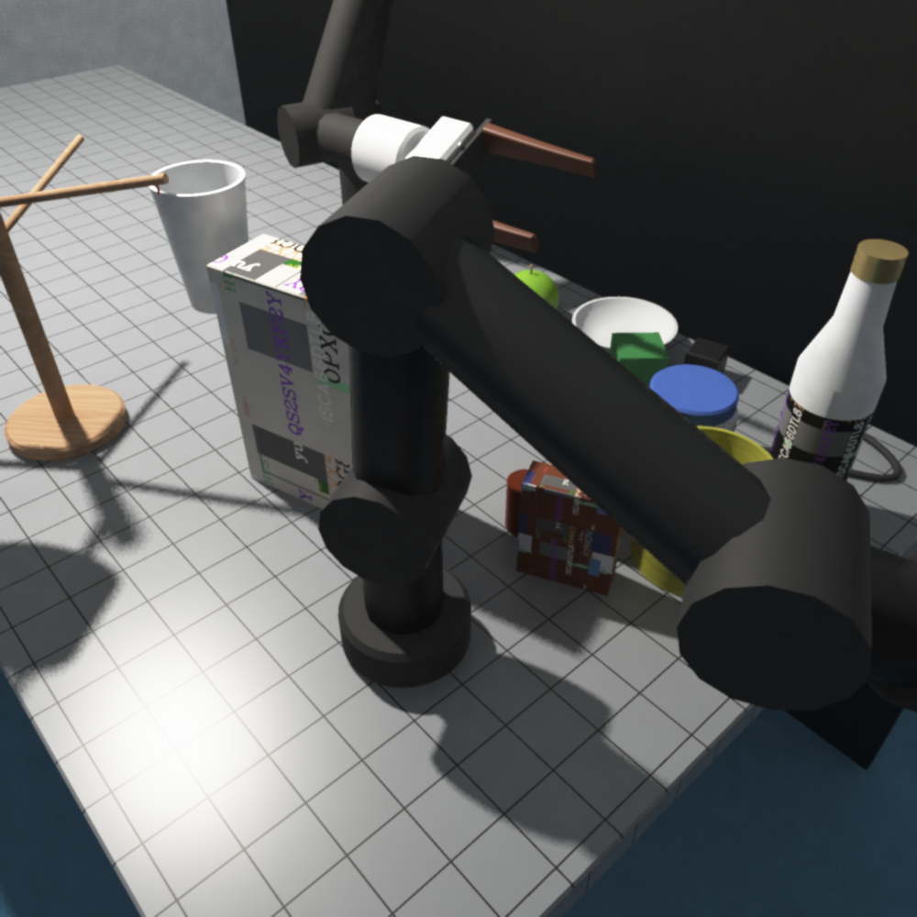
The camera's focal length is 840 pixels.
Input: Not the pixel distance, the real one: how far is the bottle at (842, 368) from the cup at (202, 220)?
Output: 46.9cm.
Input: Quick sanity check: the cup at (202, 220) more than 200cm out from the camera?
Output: No.
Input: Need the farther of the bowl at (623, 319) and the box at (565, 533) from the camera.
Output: The bowl.
